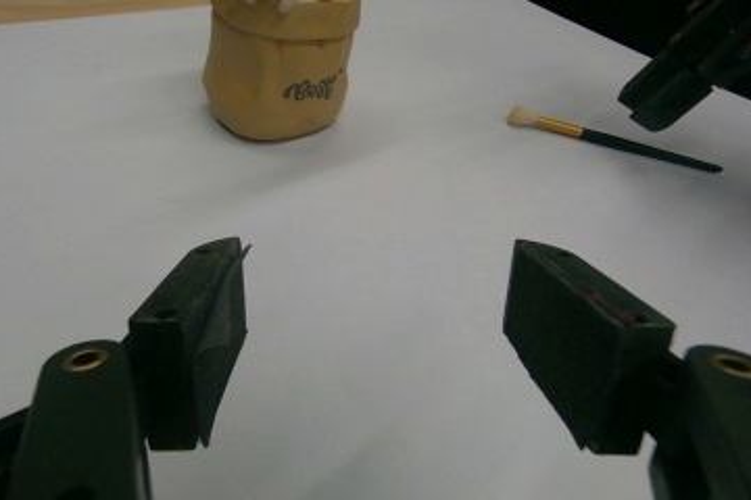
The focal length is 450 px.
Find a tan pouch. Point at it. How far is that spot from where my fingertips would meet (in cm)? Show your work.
Where the fingertips would meet: at (373, 276), depth ≈ 11.2 cm
Tan pouch: at (274, 73), depth ≈ 23.1 cm
Forward = object depth - fingertip depth = 23.1 - 11.2 = 11.9 cm
Right of the fingertips ≈ -3.9 cm
Down from the fingertips ≈ -9.7 cm
Straight-line distance = √(forward² + right² + down²) = √(11.9² + (-3.9)² + (-9.7)²) = 15.8 cm
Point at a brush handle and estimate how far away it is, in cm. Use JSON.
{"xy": [591, 136], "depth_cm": 33.3}
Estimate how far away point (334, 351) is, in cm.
17.4
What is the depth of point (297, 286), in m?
0.193
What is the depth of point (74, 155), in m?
0.227
